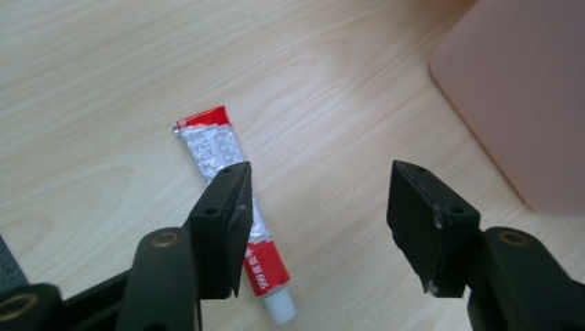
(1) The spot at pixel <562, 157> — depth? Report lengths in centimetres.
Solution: That's 16.9 cm.
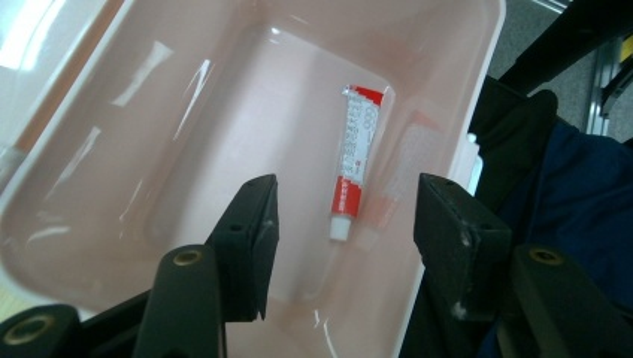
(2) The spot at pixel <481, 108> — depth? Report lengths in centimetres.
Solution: That's 37.2 cm.
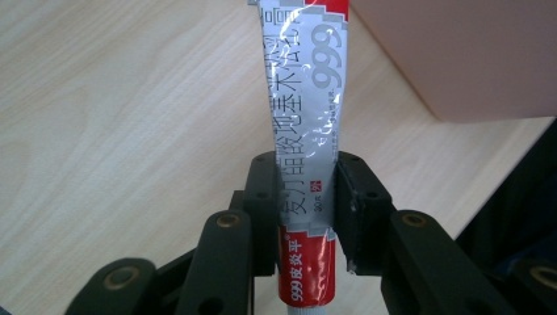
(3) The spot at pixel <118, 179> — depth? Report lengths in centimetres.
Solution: That's 16.8 cm.
